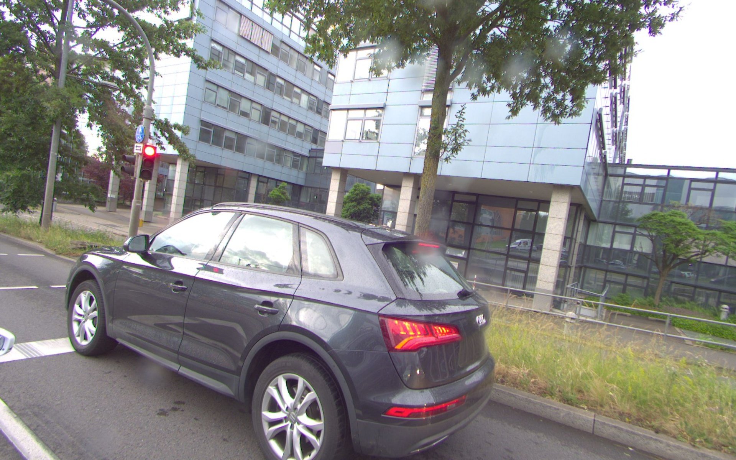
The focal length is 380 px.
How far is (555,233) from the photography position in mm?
16257

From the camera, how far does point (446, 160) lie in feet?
20.3

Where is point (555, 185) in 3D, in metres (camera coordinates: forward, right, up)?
(16.32, 8.01, 2.29)

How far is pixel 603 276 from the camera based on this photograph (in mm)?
27800

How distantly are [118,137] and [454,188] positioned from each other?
1735 centimetres

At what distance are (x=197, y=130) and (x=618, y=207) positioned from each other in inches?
1343

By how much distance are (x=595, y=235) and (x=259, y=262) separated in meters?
30.6

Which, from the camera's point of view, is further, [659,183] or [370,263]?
[659,183]

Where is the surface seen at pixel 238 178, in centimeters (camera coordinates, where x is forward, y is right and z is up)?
(3753, -1300, 590)

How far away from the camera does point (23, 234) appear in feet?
37.8

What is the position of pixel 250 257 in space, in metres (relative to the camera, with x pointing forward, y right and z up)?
(3.37, -1.06, -0.14)

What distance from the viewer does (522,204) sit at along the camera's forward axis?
25.5m

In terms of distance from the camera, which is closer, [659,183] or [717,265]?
[717,265]

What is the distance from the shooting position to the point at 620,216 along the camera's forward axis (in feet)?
89.6

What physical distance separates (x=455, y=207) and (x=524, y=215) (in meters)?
4.98

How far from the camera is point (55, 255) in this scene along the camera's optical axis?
9.98m

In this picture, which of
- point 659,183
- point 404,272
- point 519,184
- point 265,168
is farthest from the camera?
point 265,168

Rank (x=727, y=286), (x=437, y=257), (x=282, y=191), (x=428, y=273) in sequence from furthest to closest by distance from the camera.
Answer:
1. (x=282, y=191)
2. (x=727, y=286)
3. (x=428, y=273)
4. (x=437, y=257)

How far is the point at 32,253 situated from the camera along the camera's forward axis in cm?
974

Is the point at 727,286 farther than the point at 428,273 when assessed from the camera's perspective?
Yes

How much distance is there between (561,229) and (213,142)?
3603cm

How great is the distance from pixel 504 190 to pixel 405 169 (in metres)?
5.50

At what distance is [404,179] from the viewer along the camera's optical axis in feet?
67.0
